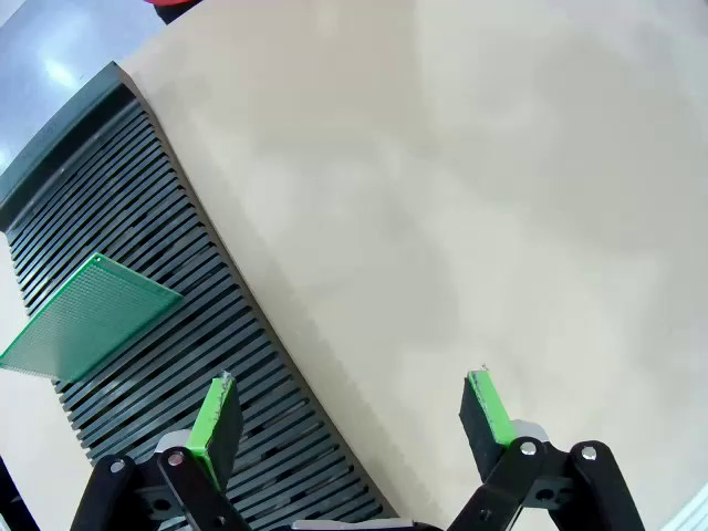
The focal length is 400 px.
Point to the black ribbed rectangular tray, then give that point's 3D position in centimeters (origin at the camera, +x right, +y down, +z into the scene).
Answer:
[166, 254], at (-12.3, -1.1, 24.4)

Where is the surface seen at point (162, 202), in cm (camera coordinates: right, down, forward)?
(-13.1, -4.7, 25.0)

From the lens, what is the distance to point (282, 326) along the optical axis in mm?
251

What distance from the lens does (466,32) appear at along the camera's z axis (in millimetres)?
269

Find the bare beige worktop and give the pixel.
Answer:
(465, 199)

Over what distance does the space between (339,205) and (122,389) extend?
0.645 feet

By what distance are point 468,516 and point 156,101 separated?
0.35 m

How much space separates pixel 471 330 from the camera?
24.0 cm

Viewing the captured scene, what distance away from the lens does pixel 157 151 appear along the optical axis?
0.844 feet

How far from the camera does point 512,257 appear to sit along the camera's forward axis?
0.24m

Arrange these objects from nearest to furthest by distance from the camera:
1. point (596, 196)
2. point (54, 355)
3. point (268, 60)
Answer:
point (54, 355) < point (596, 196) < point (268, 60)

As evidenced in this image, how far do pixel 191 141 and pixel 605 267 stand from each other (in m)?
0.31

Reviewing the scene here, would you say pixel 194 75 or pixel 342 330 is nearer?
pixel 342 330

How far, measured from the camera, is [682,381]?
0.715 ft

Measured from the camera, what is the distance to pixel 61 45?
59.80 inches

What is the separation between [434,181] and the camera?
25.5 cm

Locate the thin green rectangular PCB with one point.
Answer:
(89, 315)

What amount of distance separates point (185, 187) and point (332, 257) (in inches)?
4.46

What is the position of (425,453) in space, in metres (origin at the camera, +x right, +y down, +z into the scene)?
(0.045, 0.115, 0.233)
